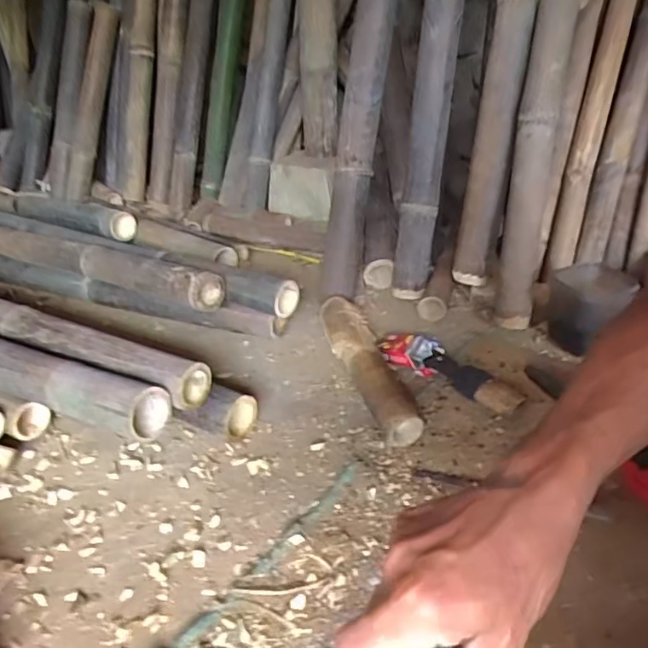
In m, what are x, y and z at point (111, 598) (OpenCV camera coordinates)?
(-0.230, 0.297, 0.595)

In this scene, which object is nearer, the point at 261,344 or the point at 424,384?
the point at 424,384

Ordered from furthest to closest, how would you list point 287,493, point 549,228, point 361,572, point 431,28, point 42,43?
point 42,43 → point 549,228 → point 431,28 → point 287,493 → point 361,572

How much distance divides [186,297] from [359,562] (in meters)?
0.519

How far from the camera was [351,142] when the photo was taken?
0.992 meters

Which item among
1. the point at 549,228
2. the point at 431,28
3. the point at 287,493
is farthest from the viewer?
the point at 549,228

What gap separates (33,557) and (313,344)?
53.4 cm

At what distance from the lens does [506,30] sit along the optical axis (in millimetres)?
901

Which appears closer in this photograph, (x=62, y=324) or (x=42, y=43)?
(x=62, y=324)

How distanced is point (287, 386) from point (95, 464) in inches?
12.02

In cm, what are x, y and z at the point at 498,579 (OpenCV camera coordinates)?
(8.9, 13.1, 28.2)

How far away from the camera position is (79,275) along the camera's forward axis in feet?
3.636

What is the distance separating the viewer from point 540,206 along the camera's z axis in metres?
1.002

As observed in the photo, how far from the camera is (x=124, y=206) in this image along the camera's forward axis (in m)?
1.682

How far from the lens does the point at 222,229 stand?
4.577 ft

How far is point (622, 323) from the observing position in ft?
1.296

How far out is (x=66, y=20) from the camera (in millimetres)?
1641

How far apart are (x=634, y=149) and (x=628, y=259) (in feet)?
0.697

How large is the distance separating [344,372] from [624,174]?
68.3 centimetres

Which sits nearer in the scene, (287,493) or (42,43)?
(287,493)

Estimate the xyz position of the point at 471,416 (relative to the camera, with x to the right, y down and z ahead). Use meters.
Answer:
(0.216, 0.135, 0.805)

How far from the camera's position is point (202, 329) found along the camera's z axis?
1035 millimetres

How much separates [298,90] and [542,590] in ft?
4.552
